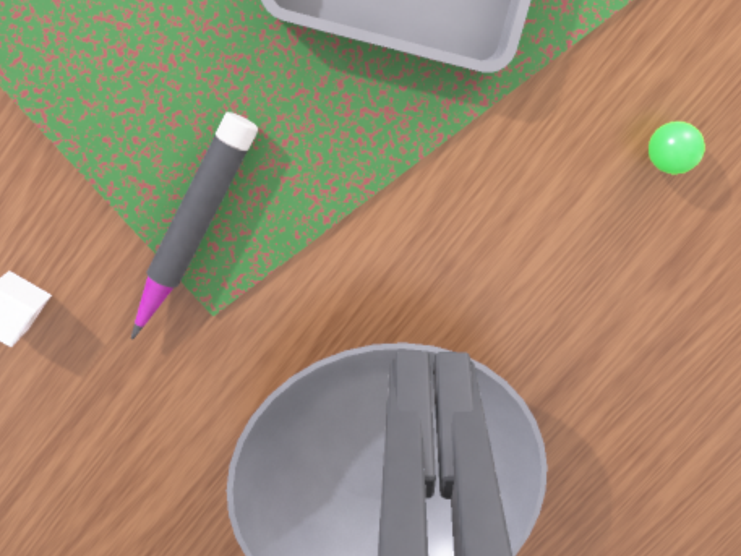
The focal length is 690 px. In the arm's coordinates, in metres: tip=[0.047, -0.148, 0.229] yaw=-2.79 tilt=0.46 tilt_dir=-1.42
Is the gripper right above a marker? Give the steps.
Marker: pixel (195, 213)
Spot straight below the gripper: (359, 162)
Offset right in the picture ≈ -0.077 m
Offset up in the picture ≈ -0.022 m
Picture right, in the arm's axes = (cos(yaw), sin(yaw)) = (cos(-2.79), sin(-2.79)) = (-0.939, -0.344)
Picture up, in the arm's axes = (-sin(yaw), cos(yaw)) = (0.344, -0.939)
Move = offset right × picture right + offset up × picture up = -0.077 × (-0.939, -0.344) + (-0.022) × (0.344, -0.939) = (0.065, 0.047) m
Target = tip + move = (0.047, -0.148) + (0.065, 0.047) = (0.112, -0.101) m
Distance to move = √(0.065² + 0.047²) = 0.080 m
Lined up (within 0.02 m)? 0.080 ≥ 0.02, so no
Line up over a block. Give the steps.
Block: pixel (8, 308)
Spot straight below the gripper: (359, 162)
Offset right in the picture ≈ -0.165 m
Offset up in the picture ≈ -0.067 m
Picture right, in the arm's axes = (cos(yaw), sin(yaw)) = (cos(-2.79), sin(-2.79)) = (-0.939, -0.344)
Picture up, in the arm's axes = (-sin(yaw), cos(yaw)) = (0.344, -0.939)
Move = offset right × picture right + offset up × picture up = -0.165 × (-0.939, -0.344) + (-0.067) × (0.344, -0.939) = (0.132, 0.120) m
Target = tip + move = (0.047, -0.148) + (0.132, 0.120) = (0.179, -0.028) m
Distance to move = √(0.132² + 0.120²) = 0.178 m
Lined up to begin with (within 0.02 m)? 0.178 ≥ 0.02, so no
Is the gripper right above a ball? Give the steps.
Ball: pixel (676, 148)
Spot straight below the gripper: (359, 162)
Offset right in the picture ≈ 0.154 m
Offset up in the picture ≈ 0.011 m
Picture right, in the arm's axes = (cos(yaw), sin(yaw)) = (cos(-2.79), sin(-2.79)) = (-0.939, -0.344)
Picture up, in the arm's axes = (-sin(yaw), cos(yaw)) = (0.344, -0.939)
Move = offset right × picture right + offset up × picture up = 0.154 × (-0.939, -0.344) + 0.011 × (0.344, -0.939) = (-0.141, -0.063) m
Target = tip + move = (0.047, -0.148) + (-0.141, -0.063) = (-0.094, -0.211) m
Distance to move = √((-0.141)² + (-0.063)²) = 0.154 m
Lined up (within 0.02 m)? 0.154 ≥ 0.02, so no
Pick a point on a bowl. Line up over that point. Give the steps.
Bowl: pixel (334, 480)
Spot straight below the gripper: (359, 162)
Offset right in the picture ≈ -0.012 m
Offset up in the picture ≈ -0.183 m
Picture right, in the arm's axes = (cos(yaw), sin(yaw)) = (cos(-2.79), sin(-2.79)) = (-0.939, -0.344)
Picture up, in the arm's axes = (-sin(yaw), cos(yaw)) = (0.344, -0.939)
Move = offset right × picture right + offset up × picture up = -0.012 × (-0.939, -0.344) + (-0.183) × (0.344, -0.939) = (-0.052, 0.176) m
Target = tip + move = (0.047, -0.148) + (-0.052, 0.176) = (-0.005, 0.028) m
Distance to move = √((-0.052)² + 0.176²) = 0.184 m
Lined up to begin with (within 0.02 m)? 0.184 ≥ 0.02, so no
